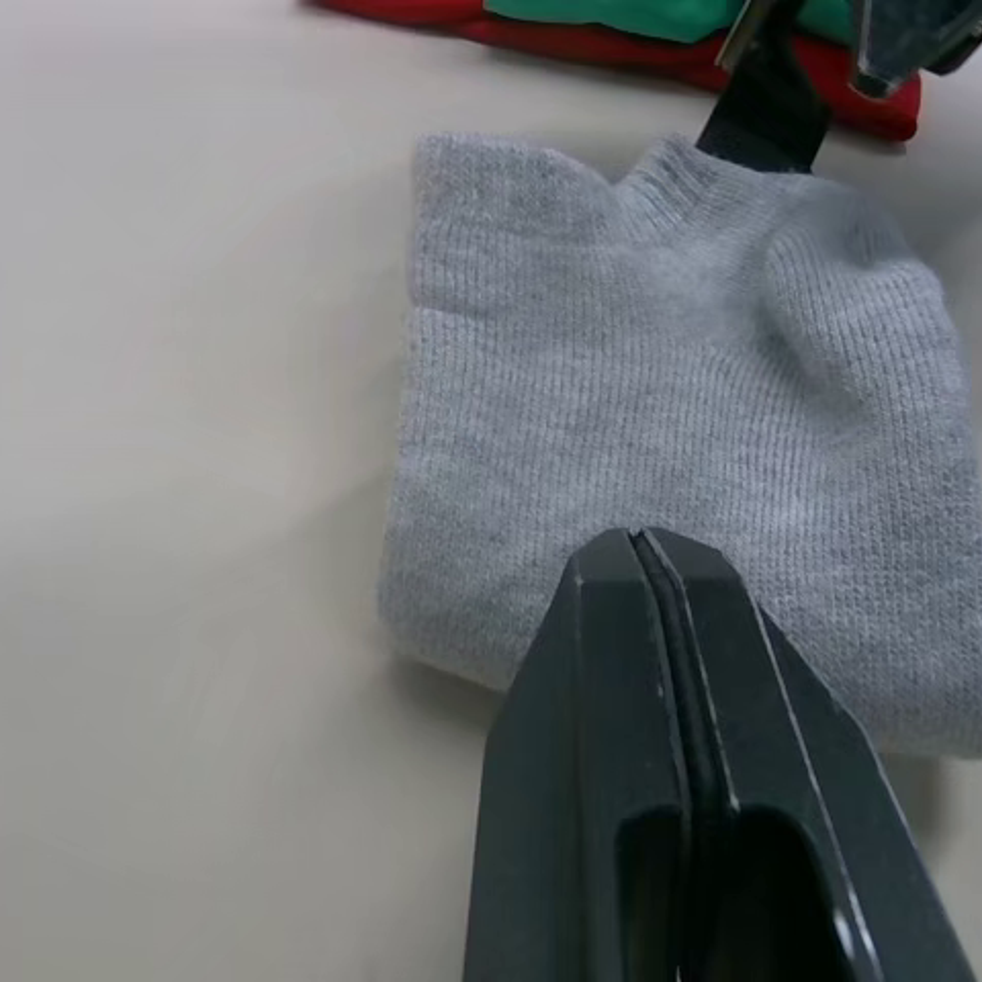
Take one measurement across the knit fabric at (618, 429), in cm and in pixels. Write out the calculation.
Physical span ≈ 7.6 cm
Edge pixels: (403, 411), (974, 461)
Apparent span = √((974 - 403)² + (461 - 411)²) = 573 px
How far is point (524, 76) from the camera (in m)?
0.246
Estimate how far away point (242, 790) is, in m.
0.095
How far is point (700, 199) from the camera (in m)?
0.153
